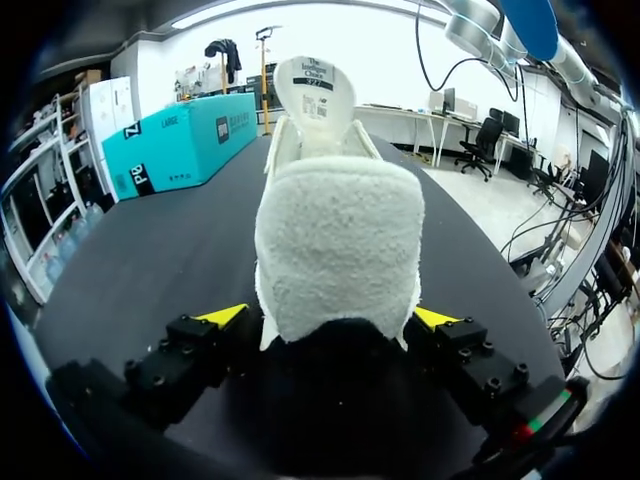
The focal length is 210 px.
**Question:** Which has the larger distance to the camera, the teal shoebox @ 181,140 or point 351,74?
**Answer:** point 351,74

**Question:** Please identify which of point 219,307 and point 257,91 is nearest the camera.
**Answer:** point 219,307

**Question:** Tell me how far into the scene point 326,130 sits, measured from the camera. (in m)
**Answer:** approx. 0.14 metres

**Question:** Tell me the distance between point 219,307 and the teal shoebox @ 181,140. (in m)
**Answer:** approx. 0.30 metres

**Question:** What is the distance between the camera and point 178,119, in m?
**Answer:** approx. 0.24 metres

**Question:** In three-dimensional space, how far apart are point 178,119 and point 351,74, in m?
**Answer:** approx. 3.02 metres

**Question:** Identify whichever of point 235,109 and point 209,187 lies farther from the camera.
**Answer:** point 235,109

